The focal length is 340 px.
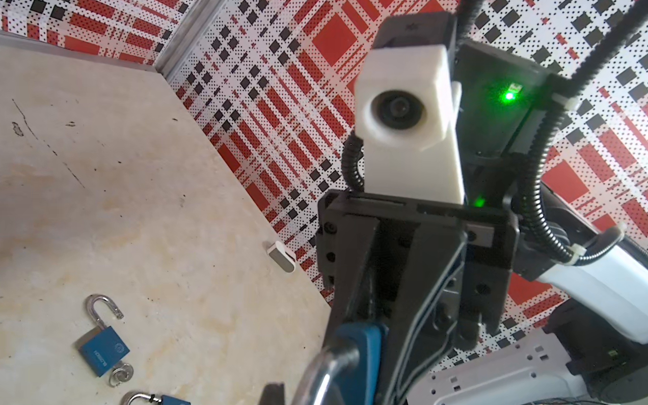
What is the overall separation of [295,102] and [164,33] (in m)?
0.329

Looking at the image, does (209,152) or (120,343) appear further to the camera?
(209,152)

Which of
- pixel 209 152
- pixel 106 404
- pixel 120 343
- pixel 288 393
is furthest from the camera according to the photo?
pixel 209 152

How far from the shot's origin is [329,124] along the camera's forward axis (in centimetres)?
75.0

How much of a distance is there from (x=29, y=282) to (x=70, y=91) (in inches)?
12.80

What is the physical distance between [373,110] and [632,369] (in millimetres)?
411

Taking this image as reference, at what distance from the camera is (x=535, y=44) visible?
2.055 feet

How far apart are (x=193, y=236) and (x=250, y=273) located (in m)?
0.119

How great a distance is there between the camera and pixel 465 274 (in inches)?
6.97

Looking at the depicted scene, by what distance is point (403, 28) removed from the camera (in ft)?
0.461

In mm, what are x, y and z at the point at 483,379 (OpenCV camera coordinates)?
(191, 201, 429)

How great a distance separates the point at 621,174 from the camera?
2.059ft

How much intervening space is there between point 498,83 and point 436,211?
8.7 centimetres

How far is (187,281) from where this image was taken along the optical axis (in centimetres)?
48.5

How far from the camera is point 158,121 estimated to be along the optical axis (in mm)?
651

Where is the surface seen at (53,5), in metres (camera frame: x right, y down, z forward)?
(-0.451, -0.306, 0.545)

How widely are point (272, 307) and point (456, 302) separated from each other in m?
0.470

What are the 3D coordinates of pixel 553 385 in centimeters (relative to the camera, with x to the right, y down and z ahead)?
(25.3, 19.0, 40.0)

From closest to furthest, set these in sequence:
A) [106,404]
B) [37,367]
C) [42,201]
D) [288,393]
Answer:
[37,367] → [106,404] → [42,201] → [288,393]

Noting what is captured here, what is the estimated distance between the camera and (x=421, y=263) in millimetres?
152

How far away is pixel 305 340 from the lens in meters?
0.618

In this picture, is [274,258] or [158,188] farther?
[274,258]

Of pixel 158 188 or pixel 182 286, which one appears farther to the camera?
pixel 158 188
